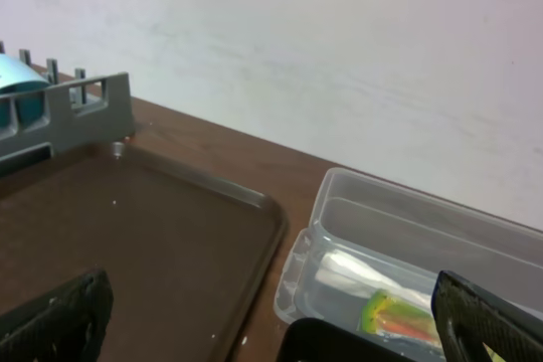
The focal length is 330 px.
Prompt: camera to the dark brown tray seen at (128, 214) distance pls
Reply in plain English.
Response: Its depth is about 36.2 centimeters.

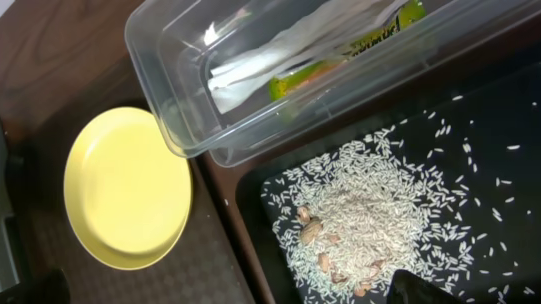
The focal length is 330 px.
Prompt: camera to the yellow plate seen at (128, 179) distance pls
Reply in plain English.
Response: Its depth is about 38.6 centimeters.

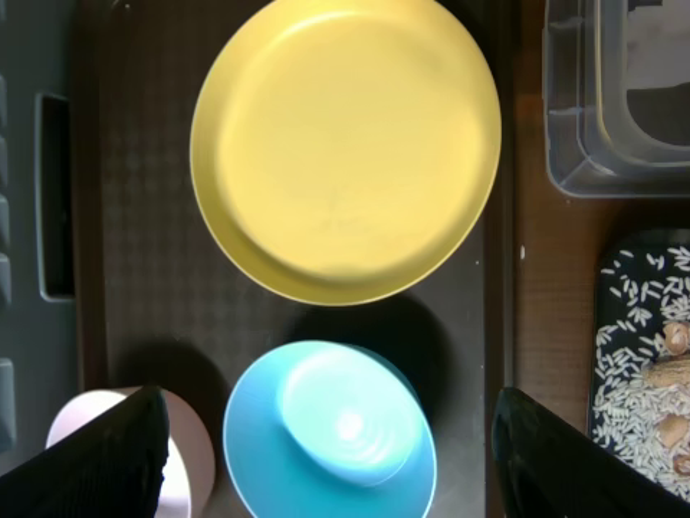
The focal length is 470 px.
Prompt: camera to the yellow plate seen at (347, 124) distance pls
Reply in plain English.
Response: Its depth is about 27.7 centimeters.

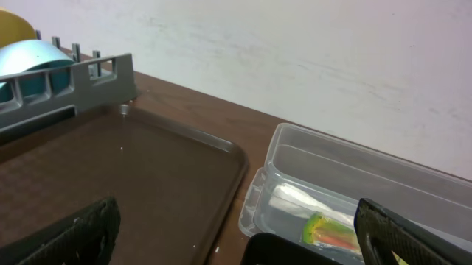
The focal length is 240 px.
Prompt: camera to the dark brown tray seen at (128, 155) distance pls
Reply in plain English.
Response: Its depth is about 36.4 centimeters.

